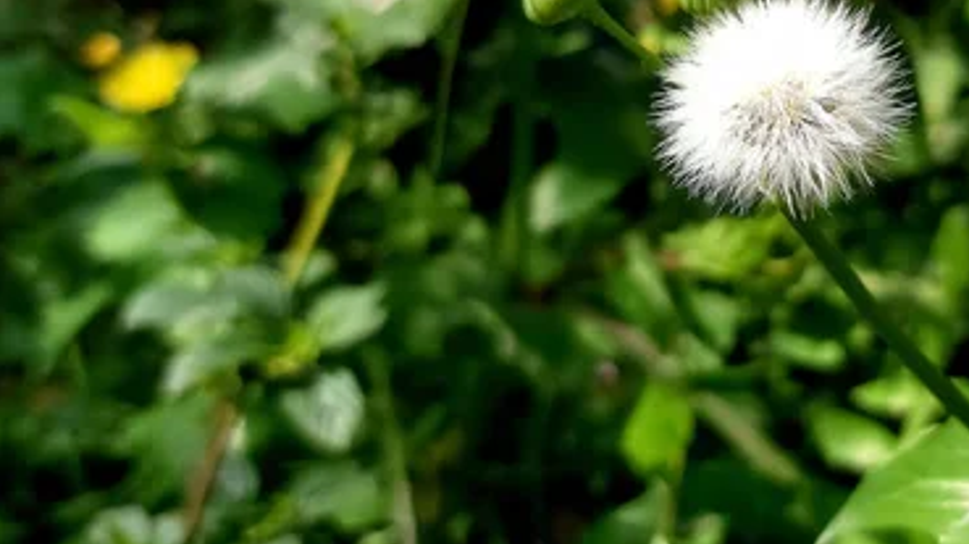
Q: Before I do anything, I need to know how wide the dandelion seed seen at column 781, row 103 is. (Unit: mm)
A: From the image, the width of the dandelion seed seen at column 781, row 103 is estimated at 29 millimeters.
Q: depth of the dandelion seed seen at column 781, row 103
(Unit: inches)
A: The dandelion seed seen at column 781, row 103 is at a depth of 9.2 inches.
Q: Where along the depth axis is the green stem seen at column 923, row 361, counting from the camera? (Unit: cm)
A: The distance from the camera to the green stem seen at column 923, row 361 is 24.1 centimeters.
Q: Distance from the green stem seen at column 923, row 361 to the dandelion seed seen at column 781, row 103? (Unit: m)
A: The 3D distance between the dandelion seed seen at column 781, row 103 and the green stem seen at column 923, row 361 comes to 0.035 meters.
